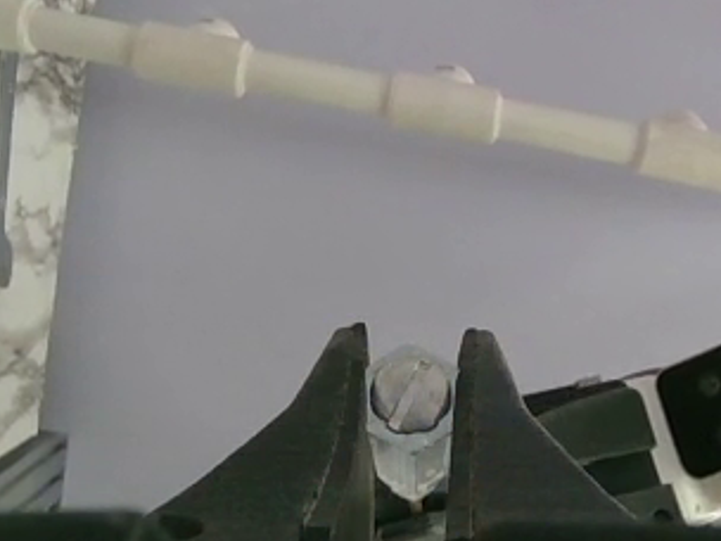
point (686, 233) ↔ point (262, 115) distance (cm)	37.9
point (686, 233) depth value (cm)	78.0
more distant of point (601, 359) / point (432, 122)	point (601, 359)
